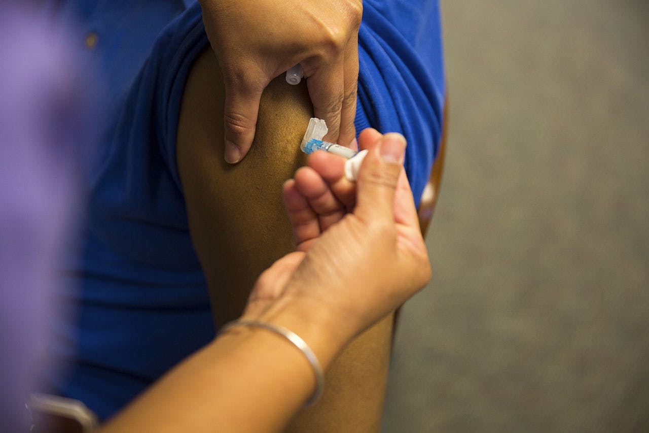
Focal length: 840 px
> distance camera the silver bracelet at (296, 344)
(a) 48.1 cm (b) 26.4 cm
(a) 48.1 cm
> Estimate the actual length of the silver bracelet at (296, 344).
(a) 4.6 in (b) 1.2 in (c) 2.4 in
(c) 2.4 in
